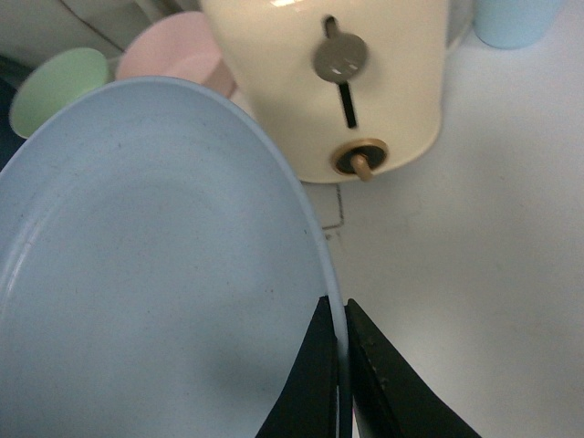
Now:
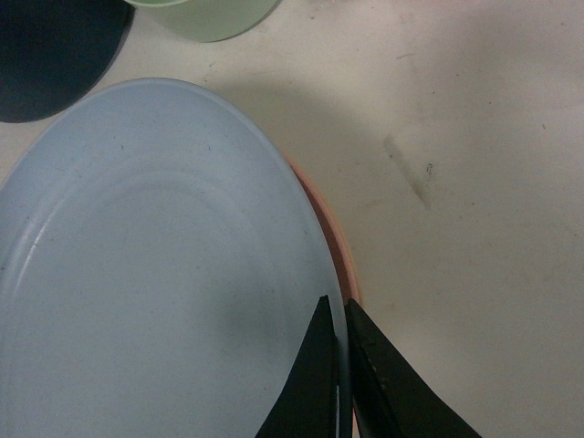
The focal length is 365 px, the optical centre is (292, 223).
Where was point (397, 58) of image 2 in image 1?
hidden
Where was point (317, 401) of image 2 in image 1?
on the gripper
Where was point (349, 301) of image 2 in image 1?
on the gripper
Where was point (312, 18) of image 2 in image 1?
hidden
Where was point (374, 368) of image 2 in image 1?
on the gripper
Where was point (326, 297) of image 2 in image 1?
on the gripper
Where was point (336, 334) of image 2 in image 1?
on the gripper
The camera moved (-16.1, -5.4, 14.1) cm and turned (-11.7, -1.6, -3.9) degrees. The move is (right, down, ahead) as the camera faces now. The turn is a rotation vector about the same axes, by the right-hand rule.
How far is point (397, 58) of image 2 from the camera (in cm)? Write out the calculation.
In image 1: hidden, so can't triangulate
Depth by eye ≈ 19.7 cm
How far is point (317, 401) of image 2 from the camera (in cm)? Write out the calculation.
In image 1: it moves with the camera, so can't triangulate
Depth by eye ≈ 6.5 cm
